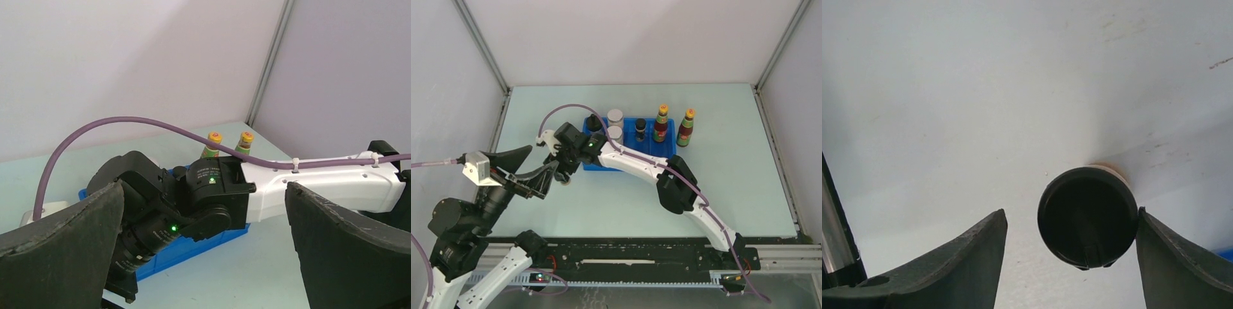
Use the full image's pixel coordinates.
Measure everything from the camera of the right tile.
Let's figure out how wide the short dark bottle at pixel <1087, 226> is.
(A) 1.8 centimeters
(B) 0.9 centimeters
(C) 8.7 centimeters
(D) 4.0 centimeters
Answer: (D) 4.0 centimeters
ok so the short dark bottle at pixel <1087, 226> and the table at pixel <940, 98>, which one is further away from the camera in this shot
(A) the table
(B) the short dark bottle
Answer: (A) the table
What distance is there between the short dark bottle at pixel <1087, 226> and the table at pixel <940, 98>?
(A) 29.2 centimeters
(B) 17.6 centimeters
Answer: (B) 17.6 centimeters
